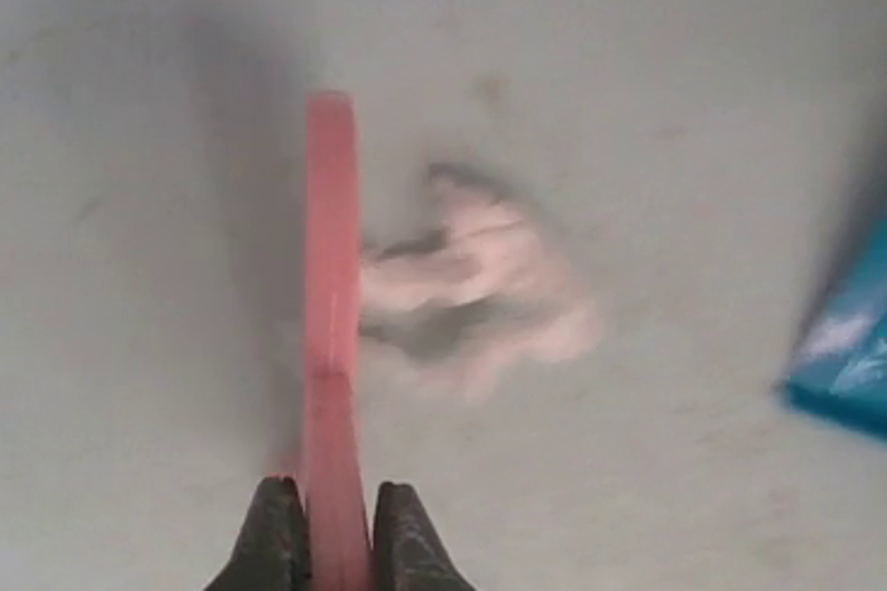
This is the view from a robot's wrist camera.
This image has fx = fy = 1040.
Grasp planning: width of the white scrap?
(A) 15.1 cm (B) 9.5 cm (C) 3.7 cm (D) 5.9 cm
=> (D)
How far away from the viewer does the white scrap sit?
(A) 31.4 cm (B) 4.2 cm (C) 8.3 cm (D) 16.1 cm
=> (A)
